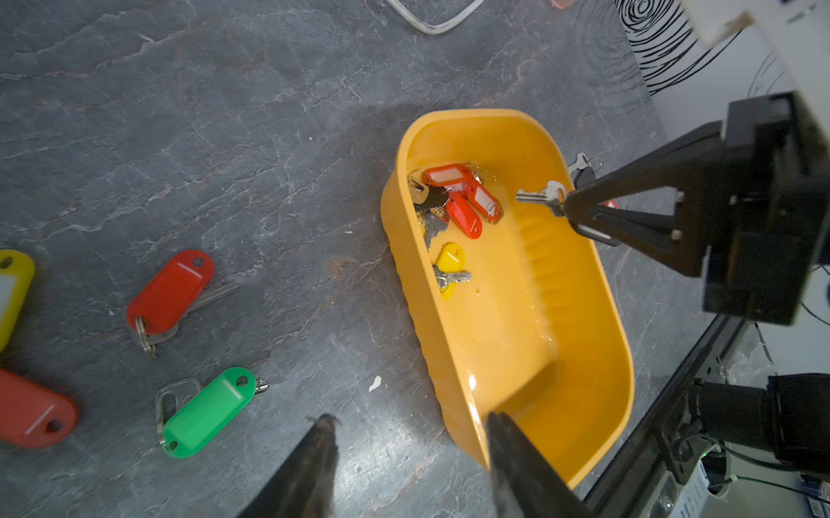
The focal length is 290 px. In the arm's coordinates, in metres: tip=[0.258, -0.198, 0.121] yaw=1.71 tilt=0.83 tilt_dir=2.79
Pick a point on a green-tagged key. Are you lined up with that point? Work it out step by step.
Green-tagged key: pixel (194, 425)
Going straight down, the gripper lands at: (333, 381)
Gap right in the picture ≈ -0.073 m
Gap up in the picture ≈ -0.016 m
Picture right, in the arm's axes = (cos(yaw), sin(yaw)) = (cos(1.71), sin(1.71)) = (-0.139, 0.990)
Picture up, in the arm's axes = (-sin(yaw), cos(yaw)) = (-0.990, -0.139)
Move = gap right * picture right + gap up * picture up = -0.073 * (-0.139, 0.990) + (-0.016) * (-0.990, -0.139) = (0.026, -0.070) m
Goal = tip + move = (0.258, -0.198) + (0.026, -0.070) = (0.284, -0.268) m
Length of the move = sqrt(0.026^2 + (-0.070)^2) = 0.075 m
Lined up (within 0.02 m)? 0.075 >= 0.02, so no
